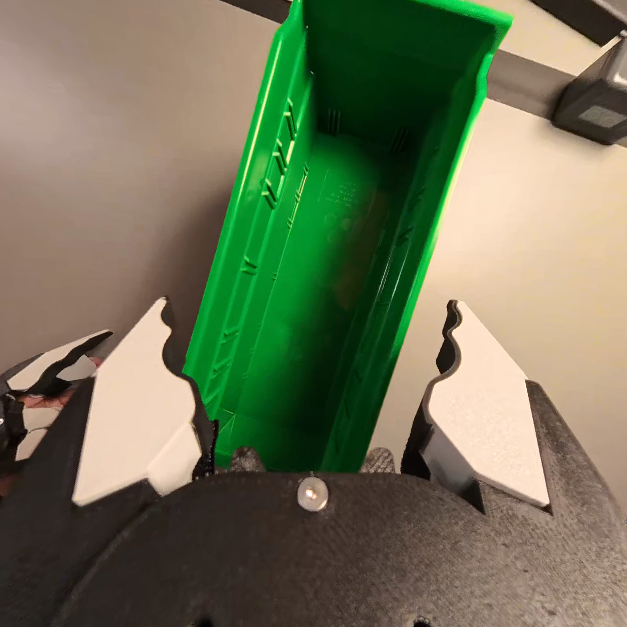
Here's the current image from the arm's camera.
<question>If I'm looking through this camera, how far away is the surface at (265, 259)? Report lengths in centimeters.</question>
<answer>Around 19.5 centimeters.</answer>
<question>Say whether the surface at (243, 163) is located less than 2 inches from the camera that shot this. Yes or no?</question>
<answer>no</answer>
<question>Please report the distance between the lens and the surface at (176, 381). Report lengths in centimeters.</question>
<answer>I'd estimate 7.8 centimeters.</answer>
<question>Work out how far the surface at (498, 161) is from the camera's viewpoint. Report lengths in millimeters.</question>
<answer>Around 295 millimeters.</answer>
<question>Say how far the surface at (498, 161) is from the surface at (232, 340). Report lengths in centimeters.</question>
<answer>About 34.3 centimeters, straight-line.</answer>
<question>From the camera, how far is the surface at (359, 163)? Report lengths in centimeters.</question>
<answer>Approximately 21.9 centimeters.</answer>
